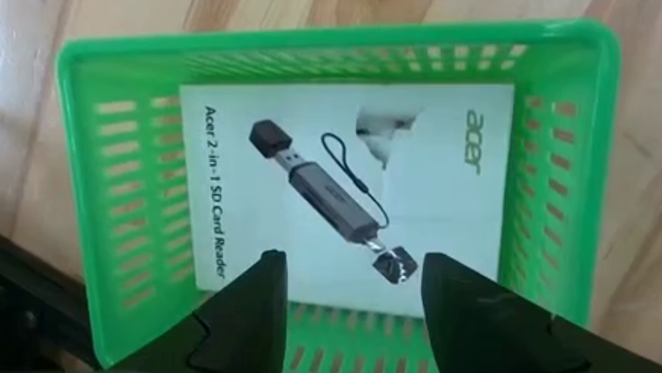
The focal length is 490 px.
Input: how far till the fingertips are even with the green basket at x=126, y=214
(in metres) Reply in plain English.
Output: The green basket at x=126, y=214 lies ahead of the gripper tips, along the gripper axis, by 0.059 m.
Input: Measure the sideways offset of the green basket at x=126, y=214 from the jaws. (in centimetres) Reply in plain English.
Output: Seen from the wrist camera, the green basket at x=126, y=214 is offset from the fingertips by 7.4 cm to the left.
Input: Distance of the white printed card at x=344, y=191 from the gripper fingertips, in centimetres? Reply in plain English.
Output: The white printed card at x=344, y=191 lies roughly 6.5 cm from the fingertips.
